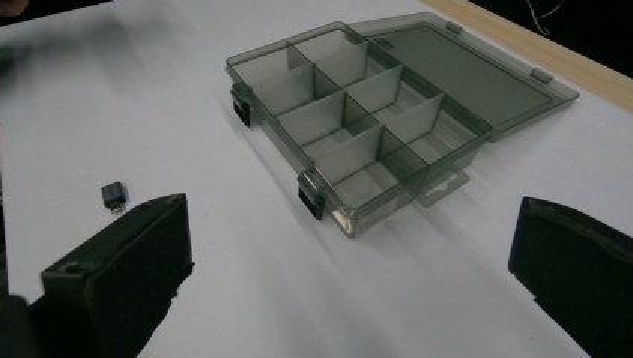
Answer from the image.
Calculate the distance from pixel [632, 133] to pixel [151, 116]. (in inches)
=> 17.3 inches
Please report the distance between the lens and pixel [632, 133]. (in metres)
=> 0.284 metres
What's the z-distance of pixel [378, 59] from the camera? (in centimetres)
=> 31.1 centimetres
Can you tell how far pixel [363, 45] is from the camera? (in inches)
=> 12.2 inches
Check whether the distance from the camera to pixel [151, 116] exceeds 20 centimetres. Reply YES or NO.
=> YES
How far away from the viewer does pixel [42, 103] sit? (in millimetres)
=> 335 millimetres
